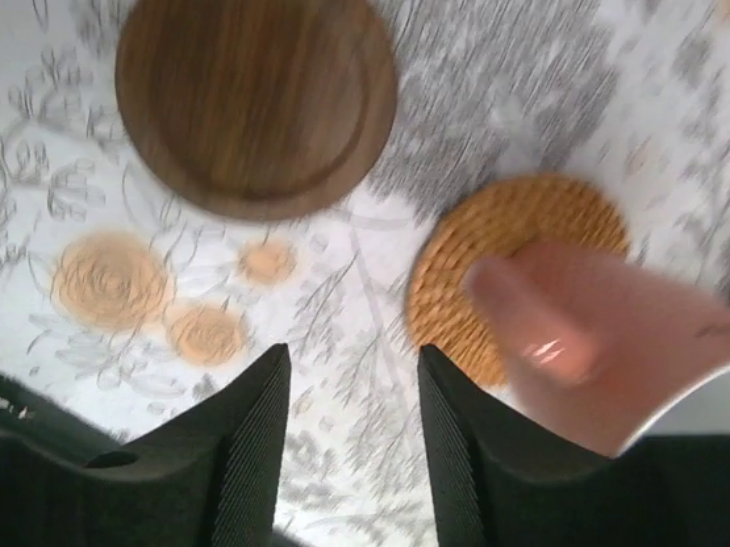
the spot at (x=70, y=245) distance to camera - 193 mm
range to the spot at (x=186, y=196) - 193 mm
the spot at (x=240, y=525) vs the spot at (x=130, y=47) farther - the spot at (x=130, y=47)
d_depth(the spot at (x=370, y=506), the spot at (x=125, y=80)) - 123 mm
